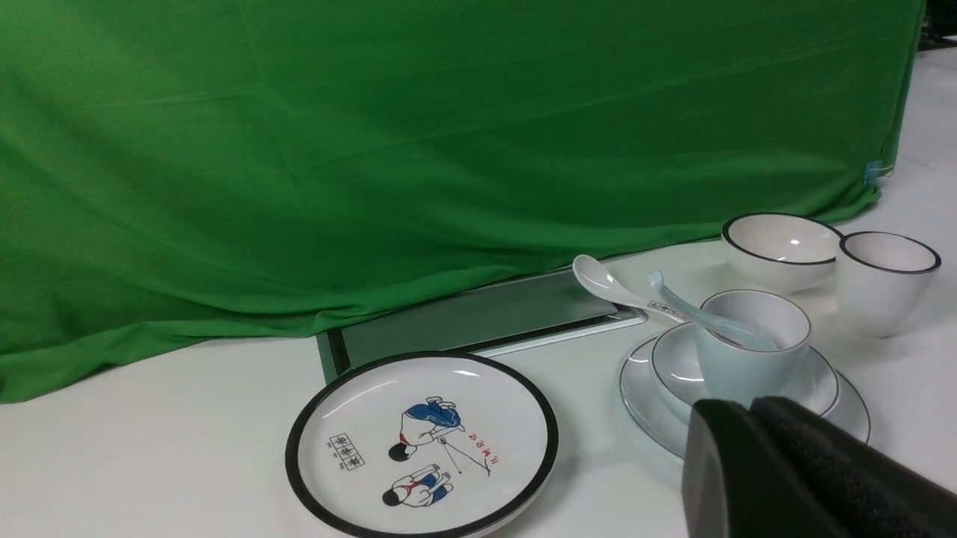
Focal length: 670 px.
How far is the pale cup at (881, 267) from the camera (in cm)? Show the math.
Physical size ≈ 9.0 cm
Opposite edges: (846, 325), (901, 235)
Apparent size = √((901 - 846)² + (325 - 235)²) = 105 px
Depth = focal length × physical size / apparent size = 670 × 9.0 / 105 = 57.4 cm
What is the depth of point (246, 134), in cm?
52.9
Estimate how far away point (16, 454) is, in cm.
48.1
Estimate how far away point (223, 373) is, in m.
0.556
